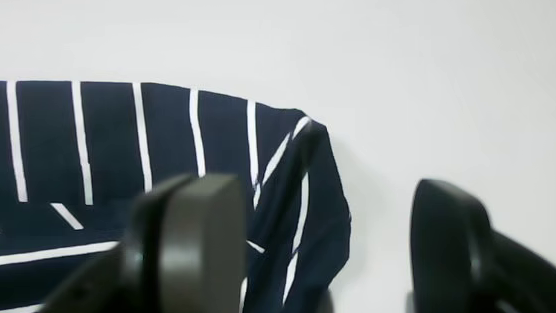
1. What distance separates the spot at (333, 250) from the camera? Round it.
27 cm
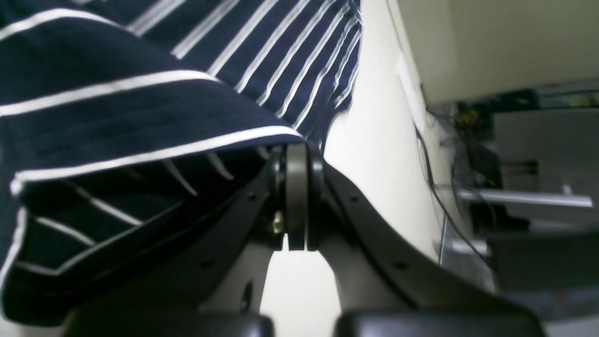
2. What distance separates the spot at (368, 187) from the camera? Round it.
46 cm
